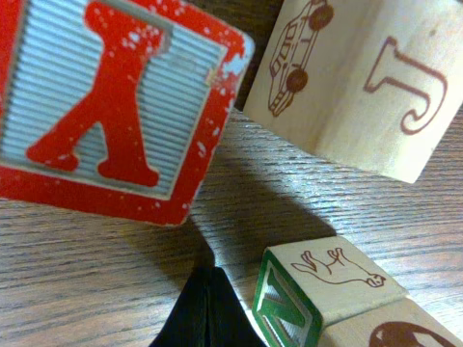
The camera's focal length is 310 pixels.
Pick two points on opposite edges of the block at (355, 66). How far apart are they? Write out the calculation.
Real span ≈ 4.0 cm
Endpoints: (271, 35), (460, 105)
Apparent span = √((460 − 271)² + (105 − 35)²) = 202 px
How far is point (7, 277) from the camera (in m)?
0.07
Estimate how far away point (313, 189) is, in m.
0.10
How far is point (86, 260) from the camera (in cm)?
8.0
